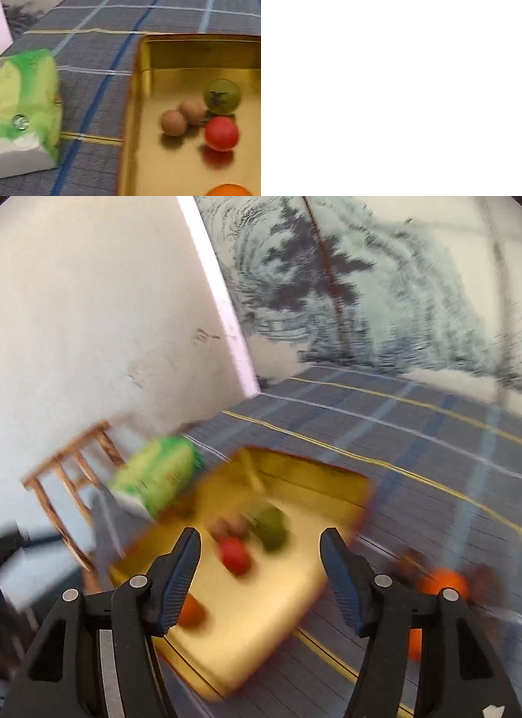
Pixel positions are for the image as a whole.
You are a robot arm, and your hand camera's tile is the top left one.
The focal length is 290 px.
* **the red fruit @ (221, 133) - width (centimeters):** 3
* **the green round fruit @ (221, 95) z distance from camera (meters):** 0.27
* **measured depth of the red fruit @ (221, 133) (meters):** 0.24
